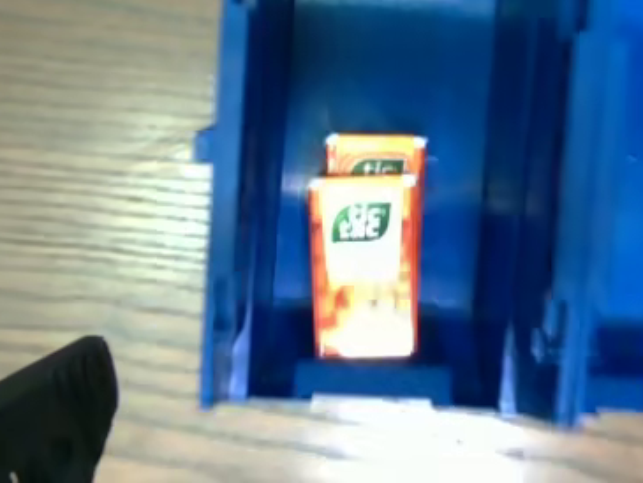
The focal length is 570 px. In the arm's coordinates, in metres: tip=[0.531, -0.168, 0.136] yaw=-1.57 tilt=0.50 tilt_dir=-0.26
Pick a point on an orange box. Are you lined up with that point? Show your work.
Orange box: pixel (367, 263)
Going straight down, the gripper lands at: (348, 276)
Error right in the image ≈ 0.006 m
Error up in the image ≈ 0.004 m
Image right, in the arm's axes = (cos(yaw), sin(yaw)) = (cos(-1.57), sin(-1.57)) = (0.001, -1.000)
Image up, in the arm's axes = (-sin(yaw), cos(yaw)) = (1.000, 0.001)
Move = error right * image right + error up * image up = 0.006 * (0.001, -1.000) + 0.004 * (1.000, 0.001) = (0.004, -0.006) m
Goal = tip + move = (0.531, -0.168) + (0.004, -0.006) = (0.535, -0.174) m
Length of the move = sqrt(0.004^2 + (-0.006)^2) = 0.007 m
Lined up (within 0.02 m)? 0.007 < 0.02, so yes
